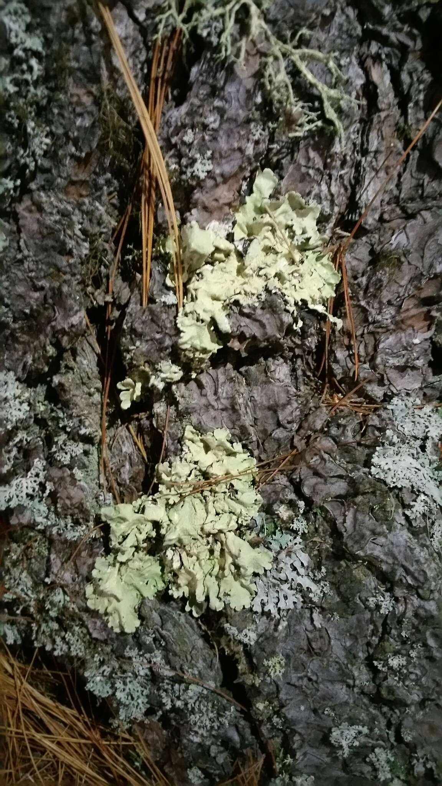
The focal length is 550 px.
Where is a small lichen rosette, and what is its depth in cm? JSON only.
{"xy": [253, 266], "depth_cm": 20.4}
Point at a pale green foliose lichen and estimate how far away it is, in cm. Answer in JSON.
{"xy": [184, 536], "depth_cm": 20.9}
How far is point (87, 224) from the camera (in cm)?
20.4
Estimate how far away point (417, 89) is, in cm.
20.5
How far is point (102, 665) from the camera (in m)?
0.220
